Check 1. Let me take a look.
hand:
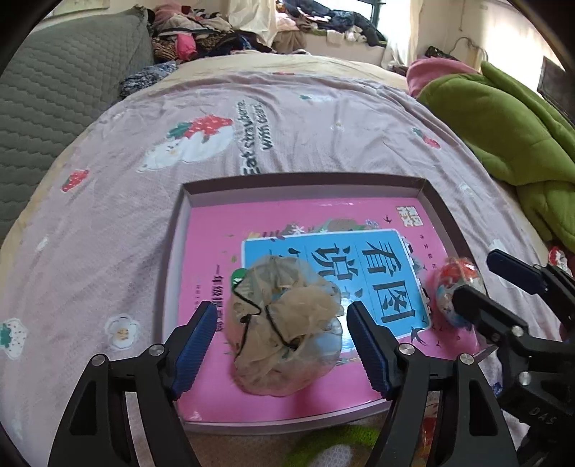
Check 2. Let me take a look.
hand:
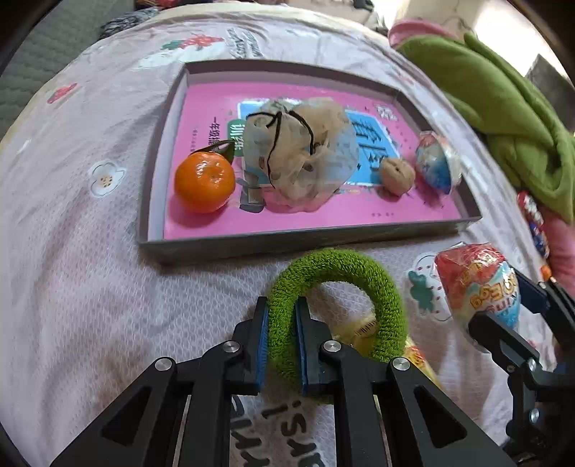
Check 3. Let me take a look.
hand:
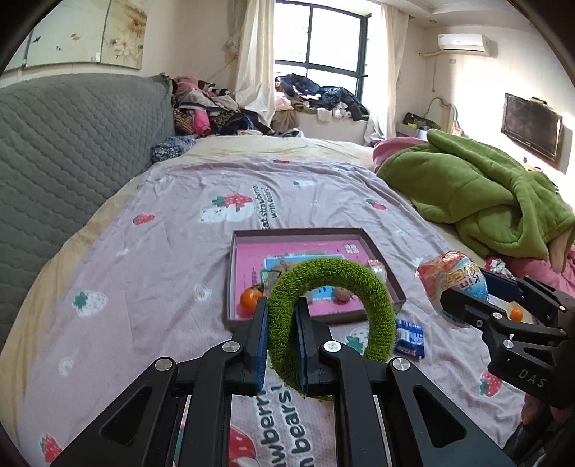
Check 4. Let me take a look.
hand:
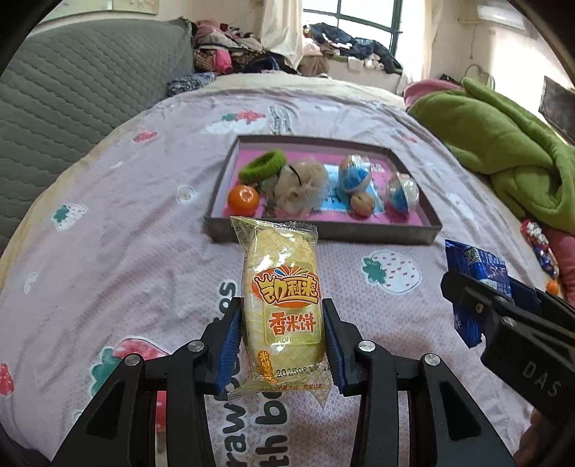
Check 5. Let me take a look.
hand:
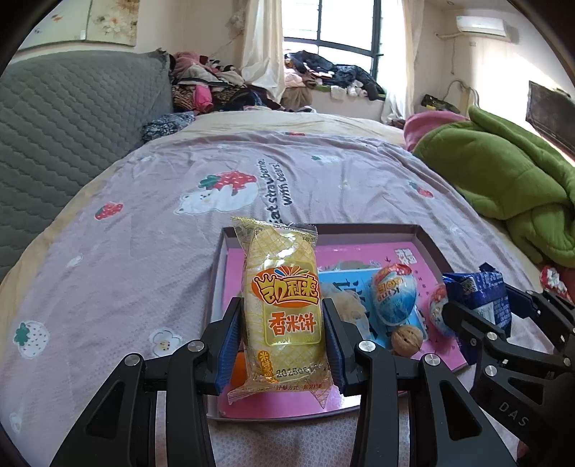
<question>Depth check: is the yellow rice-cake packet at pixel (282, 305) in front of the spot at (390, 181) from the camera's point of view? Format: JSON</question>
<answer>{"estimate": true}</answer>
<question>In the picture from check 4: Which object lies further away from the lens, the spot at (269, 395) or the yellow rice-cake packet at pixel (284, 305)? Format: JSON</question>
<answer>{"estimate": "spot at (269, 395)"}</answer>
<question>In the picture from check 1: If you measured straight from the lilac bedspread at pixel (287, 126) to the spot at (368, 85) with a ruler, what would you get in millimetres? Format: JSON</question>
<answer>{"estimate_mm": 462}</answer>
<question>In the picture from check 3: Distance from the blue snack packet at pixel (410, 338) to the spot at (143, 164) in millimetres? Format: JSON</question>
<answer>{"estimate_mm": 1304}</answer>
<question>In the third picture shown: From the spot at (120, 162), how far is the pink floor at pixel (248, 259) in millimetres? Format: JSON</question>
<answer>{"estimate_mm": 841}</answer>
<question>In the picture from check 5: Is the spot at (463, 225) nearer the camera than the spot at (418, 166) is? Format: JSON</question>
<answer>{"estimate": true}</answer>
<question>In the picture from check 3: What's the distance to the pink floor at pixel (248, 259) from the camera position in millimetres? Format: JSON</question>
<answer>{"estimate_mm": 445}</answer>
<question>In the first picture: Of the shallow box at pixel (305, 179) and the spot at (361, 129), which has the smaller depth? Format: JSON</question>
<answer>{"estimate": "shallow box at pixel (305, 179)"}</answer>
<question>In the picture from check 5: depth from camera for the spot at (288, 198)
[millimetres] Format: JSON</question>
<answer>{"estimate_mm": 395}</answer>
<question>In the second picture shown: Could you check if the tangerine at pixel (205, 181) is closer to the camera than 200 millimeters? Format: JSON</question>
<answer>{"estimate": true}</answer>
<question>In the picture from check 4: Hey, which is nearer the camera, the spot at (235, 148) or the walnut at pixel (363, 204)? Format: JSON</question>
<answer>{"estimate": "walnut at pixel (363, 204)"}</answer>
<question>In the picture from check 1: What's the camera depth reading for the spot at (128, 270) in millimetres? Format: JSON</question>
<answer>{"estimate_mm": 181}</answer>
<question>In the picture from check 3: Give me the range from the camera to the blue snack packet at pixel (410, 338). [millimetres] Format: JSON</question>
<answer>{"estimate_mm": 280}</answer>
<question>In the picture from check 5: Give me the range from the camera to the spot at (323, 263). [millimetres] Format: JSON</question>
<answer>{"estimate_mm": 283}</answer>
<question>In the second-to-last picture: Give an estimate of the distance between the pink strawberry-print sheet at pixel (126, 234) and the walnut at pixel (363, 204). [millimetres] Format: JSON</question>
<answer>{"estimate_mm": 309}</answer>
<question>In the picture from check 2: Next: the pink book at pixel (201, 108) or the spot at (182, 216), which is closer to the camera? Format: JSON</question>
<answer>{"estimate": "spot at (182, 216)"}</answer>
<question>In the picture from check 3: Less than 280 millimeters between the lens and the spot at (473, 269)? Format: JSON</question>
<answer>{"estimate": true}</answer>
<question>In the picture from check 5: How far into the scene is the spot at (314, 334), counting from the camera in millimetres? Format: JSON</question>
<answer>{"estimate_mm": 95}</answer>
